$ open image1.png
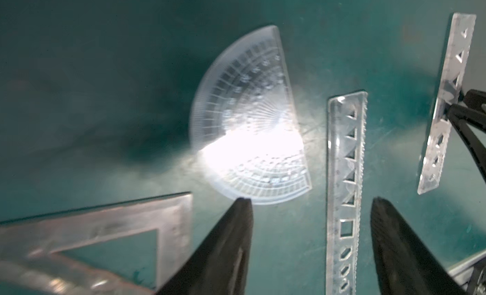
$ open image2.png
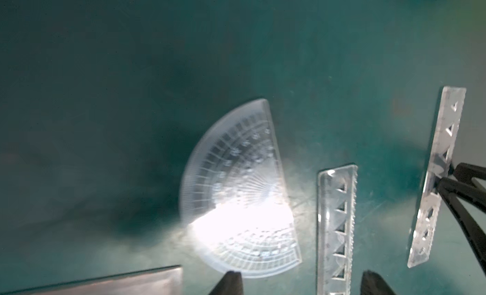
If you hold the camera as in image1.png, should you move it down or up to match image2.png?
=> Up
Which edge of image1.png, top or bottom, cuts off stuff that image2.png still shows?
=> Top
